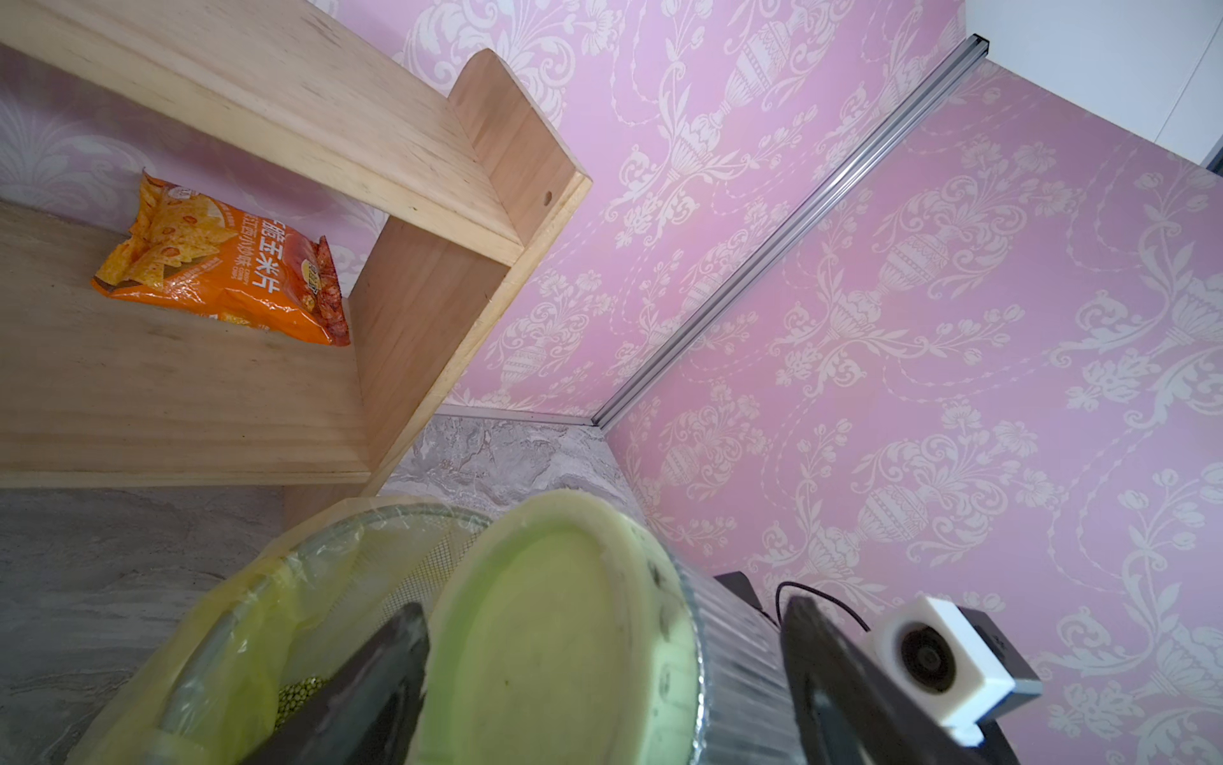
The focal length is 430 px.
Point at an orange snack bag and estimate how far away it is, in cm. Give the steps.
Position in the image: (206, 259)
Endpoints: (218, 319), (254, 215)
Size in the image = √((254 − 218)² + (319 − 215)²) = 110 px
Physical size ≈ 8.6 cm
Distance from the camera = focal length × physical size / size in the image = 430 × 8.6 / 110 = 33.6 cm
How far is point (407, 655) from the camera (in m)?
0.09
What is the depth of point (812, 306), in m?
0.82
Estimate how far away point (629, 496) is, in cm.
94.3
